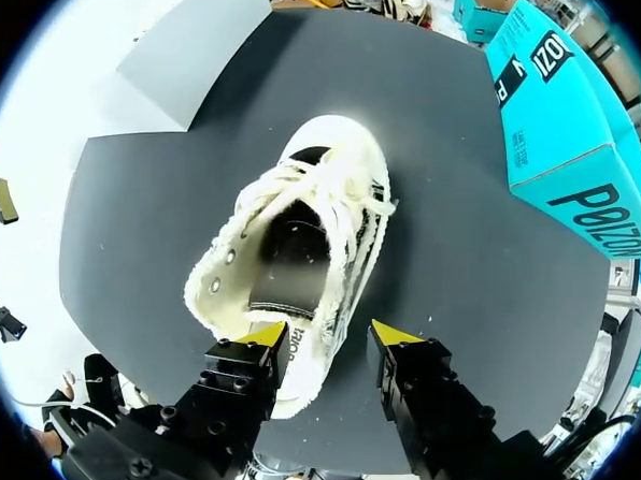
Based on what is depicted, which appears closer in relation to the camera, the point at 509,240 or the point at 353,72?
the point at 509,240

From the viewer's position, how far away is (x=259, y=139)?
0.216 m

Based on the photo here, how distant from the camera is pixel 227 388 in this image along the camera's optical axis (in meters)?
0.063

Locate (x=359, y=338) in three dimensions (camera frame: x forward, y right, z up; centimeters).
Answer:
(19.3, 3.5, -9.1)

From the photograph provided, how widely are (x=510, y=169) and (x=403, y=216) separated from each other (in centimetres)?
15.4

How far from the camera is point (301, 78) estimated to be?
8.67 inches

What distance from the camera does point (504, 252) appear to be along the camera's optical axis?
0.608ft

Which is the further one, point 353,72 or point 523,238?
point 353,72

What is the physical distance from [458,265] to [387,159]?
12.5 cm

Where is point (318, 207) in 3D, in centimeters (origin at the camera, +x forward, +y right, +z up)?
(12.2, -0.1, 1.7)

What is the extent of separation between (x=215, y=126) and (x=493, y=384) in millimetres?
458

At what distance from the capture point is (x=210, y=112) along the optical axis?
22.7 cm

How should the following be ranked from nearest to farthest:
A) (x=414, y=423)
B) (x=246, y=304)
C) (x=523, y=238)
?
(x=414, y=423)
(x=246, y=304)
(x=523, y=238)

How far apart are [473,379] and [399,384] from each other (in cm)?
21.0

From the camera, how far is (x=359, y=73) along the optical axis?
21.5 centimetres

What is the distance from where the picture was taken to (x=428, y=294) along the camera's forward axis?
19.0cm

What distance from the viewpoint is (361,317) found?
0.636 ft
